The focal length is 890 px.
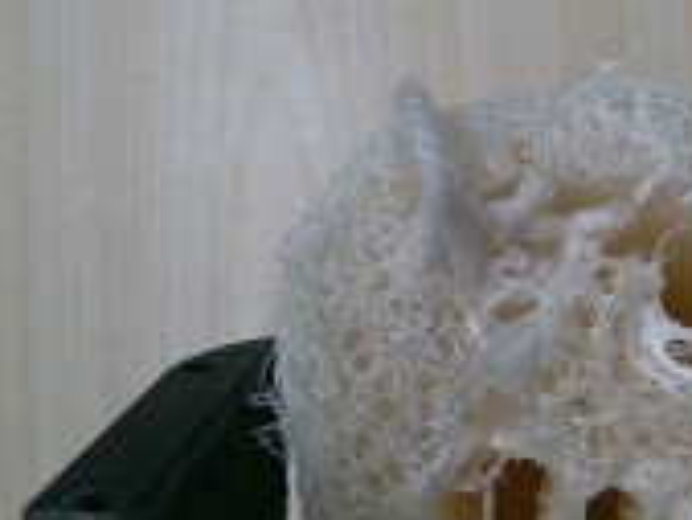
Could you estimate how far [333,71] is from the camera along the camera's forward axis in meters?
0.174

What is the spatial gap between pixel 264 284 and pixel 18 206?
0.053 meters

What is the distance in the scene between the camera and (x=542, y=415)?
0.252 feet

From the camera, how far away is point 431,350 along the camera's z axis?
0.077 metres

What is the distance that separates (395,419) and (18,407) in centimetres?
12.4

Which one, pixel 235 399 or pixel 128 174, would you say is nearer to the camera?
pixel 235 399

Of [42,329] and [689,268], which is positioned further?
[42,329]

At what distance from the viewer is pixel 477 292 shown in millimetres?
77

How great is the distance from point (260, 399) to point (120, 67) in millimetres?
115

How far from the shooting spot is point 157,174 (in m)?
0.181

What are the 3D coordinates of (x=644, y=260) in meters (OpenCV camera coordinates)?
(0.027, 0.000, 0.078)

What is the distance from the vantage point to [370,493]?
7.9 cm

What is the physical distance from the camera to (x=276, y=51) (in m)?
0.178

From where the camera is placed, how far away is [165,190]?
0.591ft

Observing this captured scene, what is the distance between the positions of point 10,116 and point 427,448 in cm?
14.2

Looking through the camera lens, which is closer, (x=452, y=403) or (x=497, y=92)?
(x=452, y=403)

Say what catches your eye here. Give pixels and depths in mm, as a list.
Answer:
- pale round loofah sponge (587,452): 77 mm

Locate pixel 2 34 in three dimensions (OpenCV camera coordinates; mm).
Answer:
(-67, -44, 195)
